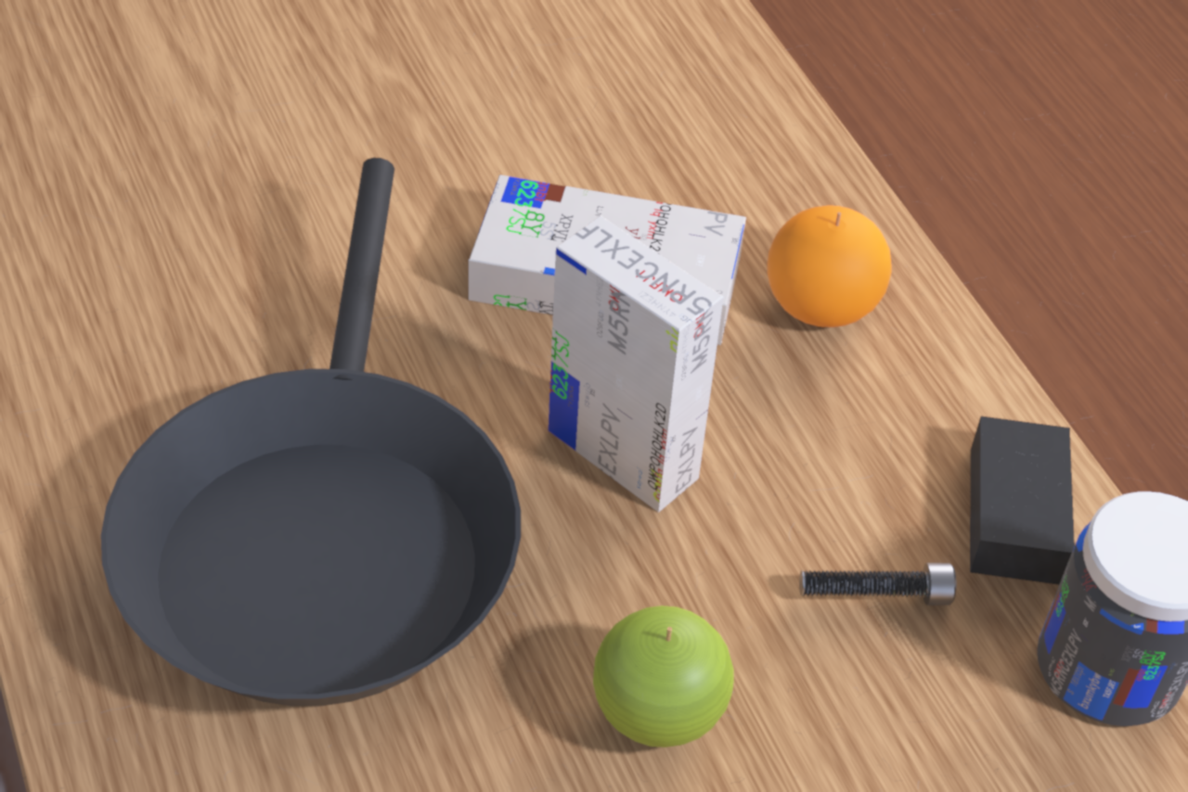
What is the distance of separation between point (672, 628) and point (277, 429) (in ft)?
0.990

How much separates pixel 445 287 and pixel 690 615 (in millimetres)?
351

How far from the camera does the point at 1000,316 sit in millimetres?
2373

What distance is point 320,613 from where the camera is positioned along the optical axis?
1.104m

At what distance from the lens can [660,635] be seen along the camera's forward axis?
102.3 cm

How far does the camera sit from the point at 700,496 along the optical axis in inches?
46.44

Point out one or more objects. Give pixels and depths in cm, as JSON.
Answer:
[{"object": "jar", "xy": [1122, 613], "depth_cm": 101.1}, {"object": "bolt", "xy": [884, 583], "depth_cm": 112.1}]

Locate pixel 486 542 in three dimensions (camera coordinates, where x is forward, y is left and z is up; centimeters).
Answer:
(112.8, 6.4, -8.7)

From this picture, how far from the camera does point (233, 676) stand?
107.2cm

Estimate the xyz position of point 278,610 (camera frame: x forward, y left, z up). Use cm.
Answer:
(110.4, 18.3, -12.5)

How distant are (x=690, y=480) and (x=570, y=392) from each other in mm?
94

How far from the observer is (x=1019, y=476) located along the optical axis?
45.66 inches

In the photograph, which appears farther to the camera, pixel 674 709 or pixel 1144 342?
pixel 1144 342

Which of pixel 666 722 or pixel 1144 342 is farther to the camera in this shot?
pixel 1144 342

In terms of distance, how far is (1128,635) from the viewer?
3.332 feet

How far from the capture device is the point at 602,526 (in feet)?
3.808

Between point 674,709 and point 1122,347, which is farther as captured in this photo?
point 1122,347

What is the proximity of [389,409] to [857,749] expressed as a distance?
351 millimetres
